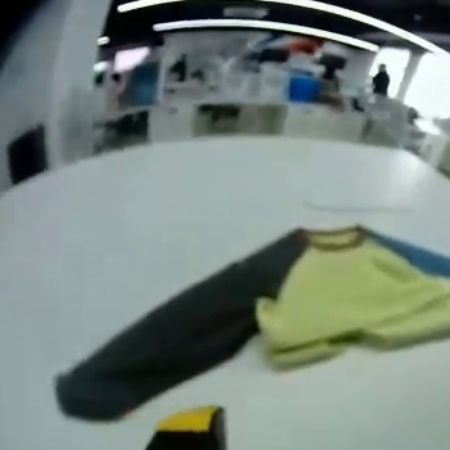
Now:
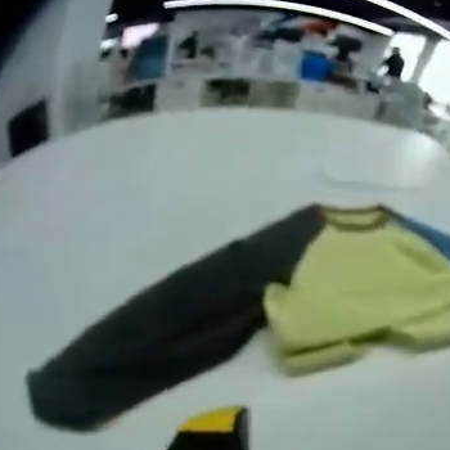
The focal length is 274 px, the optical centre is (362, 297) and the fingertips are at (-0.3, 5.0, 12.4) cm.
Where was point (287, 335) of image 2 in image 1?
[274, 338]
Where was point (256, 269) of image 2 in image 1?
[249, 286]
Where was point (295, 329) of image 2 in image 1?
[281, 334]
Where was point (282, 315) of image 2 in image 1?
[272, 323]
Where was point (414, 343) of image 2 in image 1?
[384, 343]
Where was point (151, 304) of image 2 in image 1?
[161, 317]
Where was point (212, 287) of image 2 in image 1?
[213, 302]
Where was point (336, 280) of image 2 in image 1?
[317, 293]
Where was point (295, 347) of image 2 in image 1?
[280, 347]
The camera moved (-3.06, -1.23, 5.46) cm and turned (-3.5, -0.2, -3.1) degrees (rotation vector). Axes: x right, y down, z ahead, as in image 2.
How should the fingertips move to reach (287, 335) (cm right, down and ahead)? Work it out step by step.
Same point in image 1: (274, 338)
Lens distortion: small
Without the rotation = (274, 338) rotated by (3.5, 0.2, 3.1) degrees = (274, 316)
Parallax in y = 316 − 335 = -19 px
Pixels from centre = 316 − 297 = 19 px
Depth = (focal length × move down − pixels from centre × move ahead) / parallax = (274 × (-1.23) − 19 × 5.46) / (-19) = (-337.02 − 103.74) / (-19) = -440.76 / (-19) = 23.2 cm
Right of the camera ≈ -6.6 cm
Down from the camera ≈ 3.3 cm
Offset = (right, down, depth) − fingertips = (-6.6, 3.3, 23.2) − (-0.3, 5.0, 12.4) = (-6.3, -1.7, 10.8) cm
Would the fingertips close on that exact spot? no
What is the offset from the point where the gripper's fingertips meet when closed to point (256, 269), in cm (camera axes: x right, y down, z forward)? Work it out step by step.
Same point in image 1: (249, 286)
Lens distortion: small
Without the rotation = (249, 286) rotated by (3.5, 0.2, 3.1) degrees = (251, 263)
Parallax in y = 263 − 269 = -6 px, too small to triangulate
Depth by eye ≈ 29.6 cm
Right of the camera ≈ -12.2 cm
Down from the camera ≈ -3.2 cm
Offset = (right, down, depth) − fingertips = (-12.2, -3.2, 29.6) − (-0.3, 5.0, 12.4) = (-11.9, -8.2, 17.2) cm
Would the fingertips close on that exact spot? no
